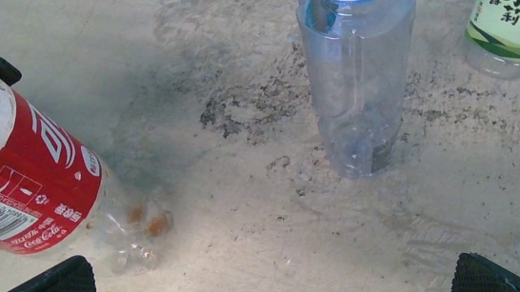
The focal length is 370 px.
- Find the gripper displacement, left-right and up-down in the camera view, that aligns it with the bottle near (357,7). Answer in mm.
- right 36 mm, up 53 mm
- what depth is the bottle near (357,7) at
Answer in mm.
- 160 mm
